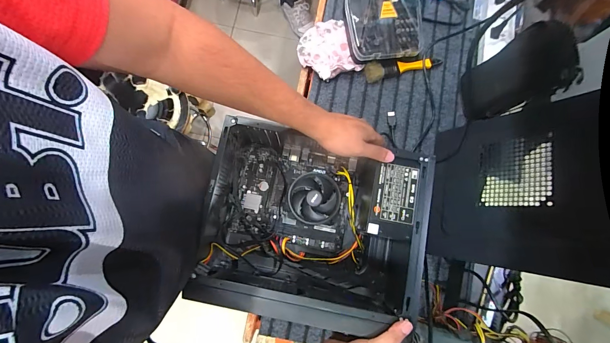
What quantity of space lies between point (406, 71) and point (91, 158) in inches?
25.53

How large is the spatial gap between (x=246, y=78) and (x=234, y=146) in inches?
9.97

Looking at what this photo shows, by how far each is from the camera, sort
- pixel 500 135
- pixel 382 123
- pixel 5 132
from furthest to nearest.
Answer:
1. pixel 382 123
2. pixel 500 135
3. pixel 5 132

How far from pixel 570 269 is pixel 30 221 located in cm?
57.2

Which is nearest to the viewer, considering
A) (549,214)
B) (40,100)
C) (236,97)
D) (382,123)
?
(40,100)

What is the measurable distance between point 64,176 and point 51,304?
0.271ft

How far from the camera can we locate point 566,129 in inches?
16.85

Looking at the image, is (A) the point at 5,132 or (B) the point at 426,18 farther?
(B) the point at 426,18

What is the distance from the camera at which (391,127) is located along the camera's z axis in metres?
0.648

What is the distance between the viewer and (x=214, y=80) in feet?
1.016

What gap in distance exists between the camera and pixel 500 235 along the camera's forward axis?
46.1 cm

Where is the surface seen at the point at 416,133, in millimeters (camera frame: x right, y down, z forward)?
(251, -85, 650)

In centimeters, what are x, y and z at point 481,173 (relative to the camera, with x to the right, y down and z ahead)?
(32.6, 0.3, 53.6)

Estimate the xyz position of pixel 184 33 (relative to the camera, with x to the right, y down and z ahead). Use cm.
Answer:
(-11.4, -13.0, 27.4)

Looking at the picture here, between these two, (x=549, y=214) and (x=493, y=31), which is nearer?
(x=549, y=214)

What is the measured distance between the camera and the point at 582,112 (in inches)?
16.41

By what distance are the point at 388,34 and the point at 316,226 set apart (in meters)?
0.452

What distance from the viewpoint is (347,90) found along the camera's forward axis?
0.666 m

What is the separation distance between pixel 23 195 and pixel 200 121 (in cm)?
130.9

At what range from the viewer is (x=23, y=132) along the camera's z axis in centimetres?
17.3

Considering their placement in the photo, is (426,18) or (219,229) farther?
(426,18)

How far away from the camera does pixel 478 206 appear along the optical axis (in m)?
0.512

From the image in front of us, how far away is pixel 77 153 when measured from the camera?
212mm
